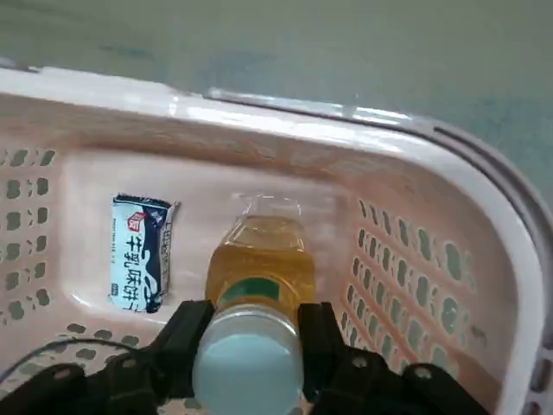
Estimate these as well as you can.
Find the depth of the spot at pixel (391, 14). Roughly is fine. Write numbers in words. twenty-four centimetres
Looking at this photo, what's the depth of the spot at pixel (428, 387)? Roughly is fine. Write numbers in words. nine centimetres
Tell me the distance from the camera to the spot at pixel (225, 42). Roughly is fine. Write numbers in words. twenty-five centimetres
What's the distance from my viewpoint to the spot at pixel (509, 69)? Roughly is fine. Write numbers in words. twenty-five centimetres
What depth would a depth sensor at the camera report for the spot at pixel (377, 67)? Roughly is fine. Write numbers in words. twenty-five centimetres
camera to the spot at pixel (478, 86) distance pls
Roughly is fine. Write numbers in words. twenty-five centimetres
depth from camera for the spot at pixel (392, 110)
Roughly is fine. Write numbers in words. twenty-six centimetres
